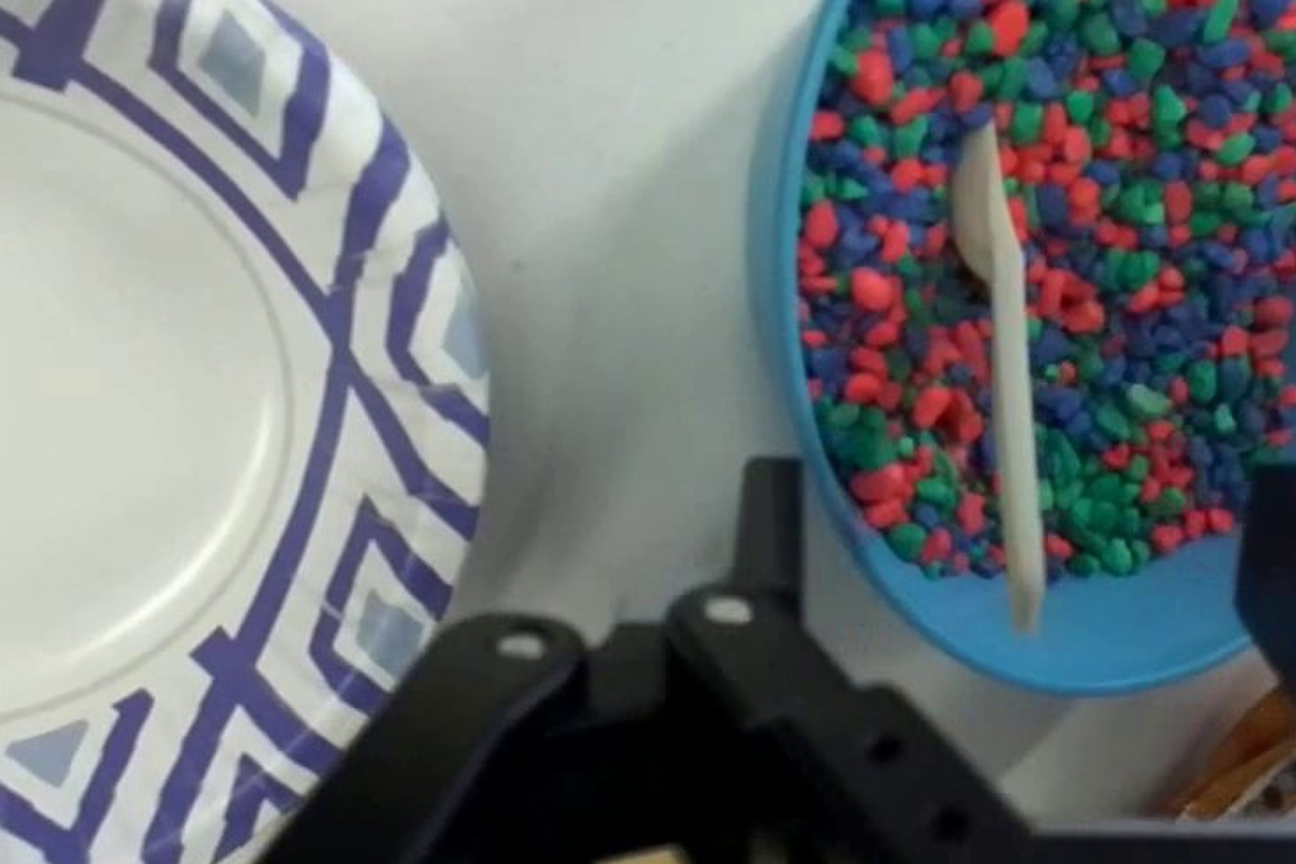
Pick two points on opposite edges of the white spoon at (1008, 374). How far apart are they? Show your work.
Real span ≈ 9.0 cm
Edges: (970, 130), (1043, 599)
Apparent span = √((1043 - 970)² + (599 - 130)²) = 475 px
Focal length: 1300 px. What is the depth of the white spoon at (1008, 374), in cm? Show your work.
Depth = focal length · real span / apparent span = 1300 · 9.0 / 475 = 24.6 cm
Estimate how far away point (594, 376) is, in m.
0.25
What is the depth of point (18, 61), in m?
0.18
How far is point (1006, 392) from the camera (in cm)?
23.6
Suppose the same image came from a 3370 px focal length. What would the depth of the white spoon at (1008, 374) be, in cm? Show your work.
Depth = focal length · real span / apparent span = 3370 · 9.0 / 475 = 63.9 cm
